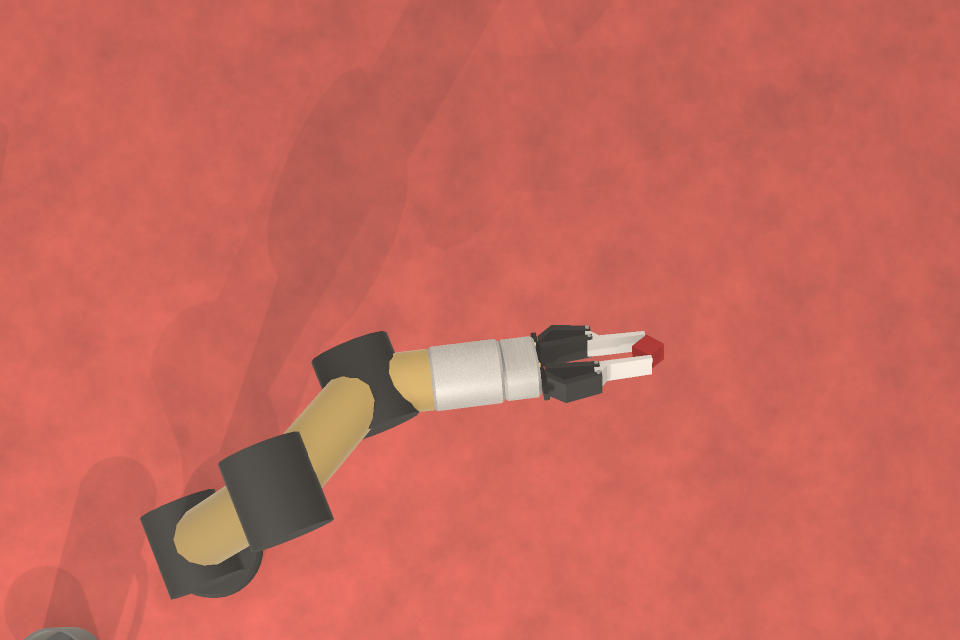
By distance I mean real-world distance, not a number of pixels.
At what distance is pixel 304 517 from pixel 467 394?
0.823 ft

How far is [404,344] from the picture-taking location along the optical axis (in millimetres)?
2245

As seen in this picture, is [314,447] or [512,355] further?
[512,355]

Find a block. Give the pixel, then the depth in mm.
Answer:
(649, 349), 1991 mm

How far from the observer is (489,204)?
227.3 centimetres

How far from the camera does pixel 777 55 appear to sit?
90.71 inches

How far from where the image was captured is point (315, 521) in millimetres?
1809

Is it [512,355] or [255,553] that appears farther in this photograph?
[255,553]

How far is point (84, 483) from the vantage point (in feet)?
7.274

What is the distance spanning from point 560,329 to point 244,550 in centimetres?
46.8

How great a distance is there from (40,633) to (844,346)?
0.997 metres

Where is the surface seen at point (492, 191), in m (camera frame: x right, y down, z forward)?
(0.015, -0.156, 2.275)

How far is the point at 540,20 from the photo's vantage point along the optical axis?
2309 mm

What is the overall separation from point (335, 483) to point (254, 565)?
13.7cm

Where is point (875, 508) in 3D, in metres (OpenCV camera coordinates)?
(0.470, 0.224, 2.219)

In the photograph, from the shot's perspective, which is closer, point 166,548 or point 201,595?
point 166,548

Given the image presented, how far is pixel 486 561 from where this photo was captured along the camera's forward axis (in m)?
2.206

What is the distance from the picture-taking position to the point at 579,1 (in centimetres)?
231.3
